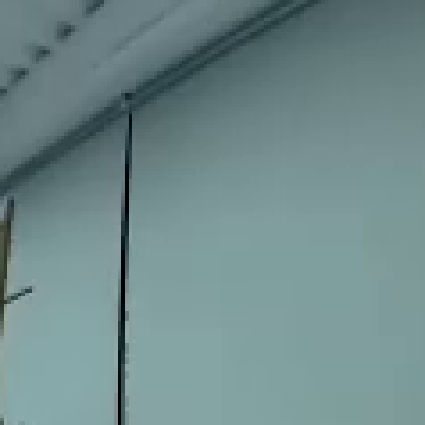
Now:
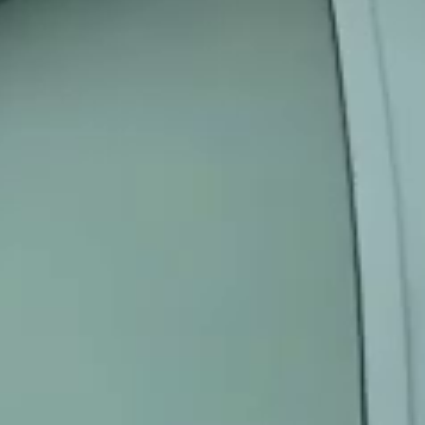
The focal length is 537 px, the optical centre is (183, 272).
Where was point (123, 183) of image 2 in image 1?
[329, 248]
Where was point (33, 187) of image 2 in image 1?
[235, 257]
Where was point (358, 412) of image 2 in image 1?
out of view
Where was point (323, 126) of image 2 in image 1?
out of view
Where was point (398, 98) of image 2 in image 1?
out of view
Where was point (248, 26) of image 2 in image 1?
out of view
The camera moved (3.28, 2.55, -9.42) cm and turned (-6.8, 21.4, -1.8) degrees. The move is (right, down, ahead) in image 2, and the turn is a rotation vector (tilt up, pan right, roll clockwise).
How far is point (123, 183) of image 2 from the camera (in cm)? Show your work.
Match in image 1: (329, 248)
Lens distortion: small
With the camera's turn undone = (329, 248) rotated by (6.8, -21.4, 1.8) degrees = (127, 186)
Parallax in x = 127 - 123 = 4 px, too small to triangulate
Depth ~ 168.4 cm
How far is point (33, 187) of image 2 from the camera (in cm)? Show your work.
Match in image 1: (235, 257)
Lens distortion: small
With the camera's turn undone = (235, 257) rotated by (6.8, -21.4, 1.8) degrees = (31, 189)
Parallax in x = 31 - 33 = -2 px, too small to triangulate
Depth ~ 184.9 cm
